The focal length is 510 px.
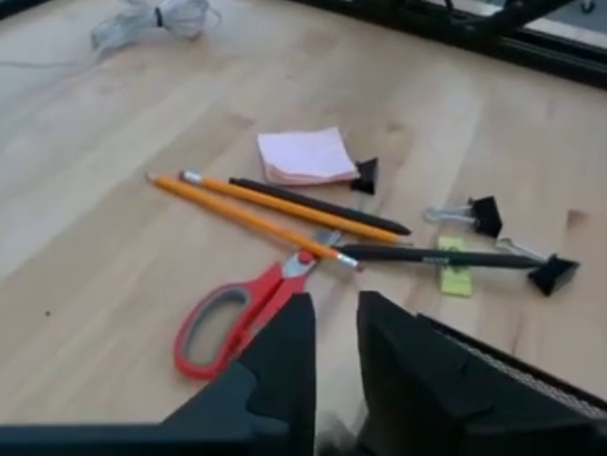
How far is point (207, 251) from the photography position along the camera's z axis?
35.5cm

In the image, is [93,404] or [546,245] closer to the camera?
[93,404]

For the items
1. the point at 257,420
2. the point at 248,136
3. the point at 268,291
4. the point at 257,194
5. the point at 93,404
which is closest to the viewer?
the point at 257,420

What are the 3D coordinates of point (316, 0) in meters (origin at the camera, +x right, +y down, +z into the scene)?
(0.016, -0.302, 0.673)

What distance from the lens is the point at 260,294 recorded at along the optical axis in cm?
32.4

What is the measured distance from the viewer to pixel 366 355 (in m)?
0.096

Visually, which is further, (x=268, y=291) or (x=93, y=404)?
(x=268, y=291)

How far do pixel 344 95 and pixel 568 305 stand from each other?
0.288 m

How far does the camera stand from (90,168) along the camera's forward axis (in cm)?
40.4

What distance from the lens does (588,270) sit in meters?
0.384

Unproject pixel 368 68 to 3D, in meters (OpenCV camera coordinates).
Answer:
(0.071, -0.178, 0.570)

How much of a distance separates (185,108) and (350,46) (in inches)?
9.14

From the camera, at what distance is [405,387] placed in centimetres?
7.4

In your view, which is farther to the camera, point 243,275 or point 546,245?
point 546,245

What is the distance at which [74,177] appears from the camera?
1.295 ft

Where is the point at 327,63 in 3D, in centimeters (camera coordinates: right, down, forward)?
(2.6, -18.3, 57.0)

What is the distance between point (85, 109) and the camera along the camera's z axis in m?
0.461

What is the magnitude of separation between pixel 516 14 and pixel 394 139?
25.7cm

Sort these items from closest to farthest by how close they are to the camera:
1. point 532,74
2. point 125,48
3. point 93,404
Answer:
point 93,404 → point 125,48 → point 532,74

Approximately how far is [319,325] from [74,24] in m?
0.479

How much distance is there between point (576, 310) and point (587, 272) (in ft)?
0.139

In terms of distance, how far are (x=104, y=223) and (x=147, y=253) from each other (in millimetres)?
45

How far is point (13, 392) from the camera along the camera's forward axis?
26.9cm
